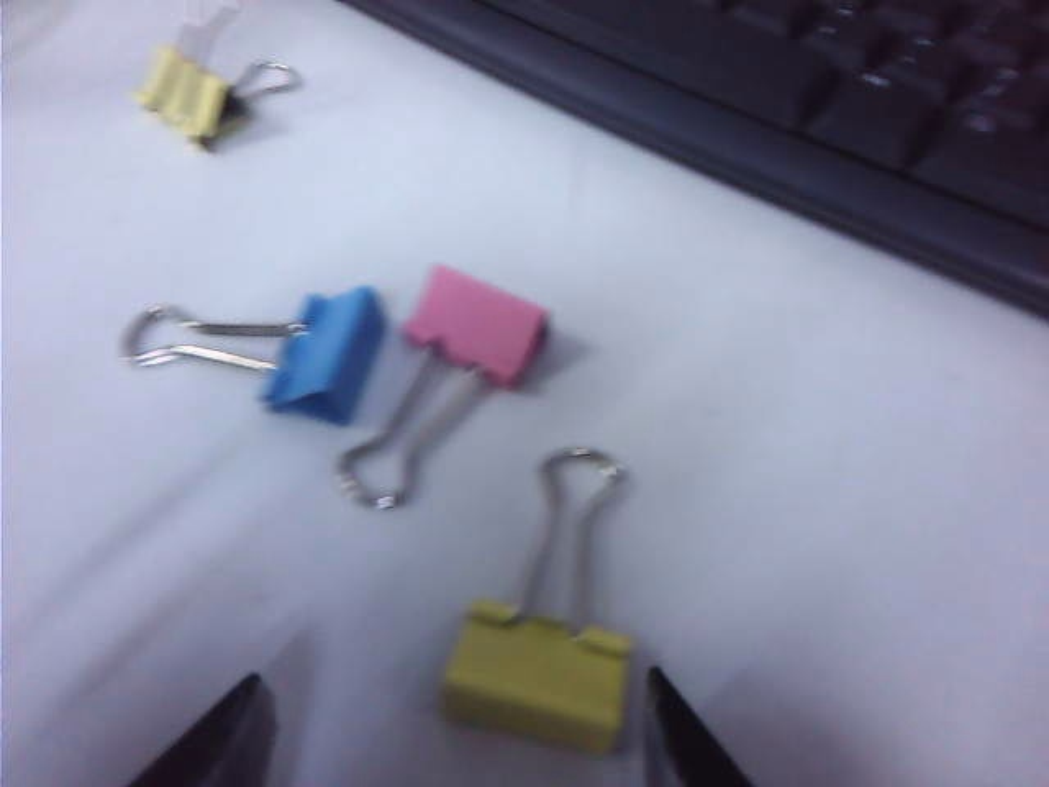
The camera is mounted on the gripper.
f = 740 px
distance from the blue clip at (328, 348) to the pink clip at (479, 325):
3 cm
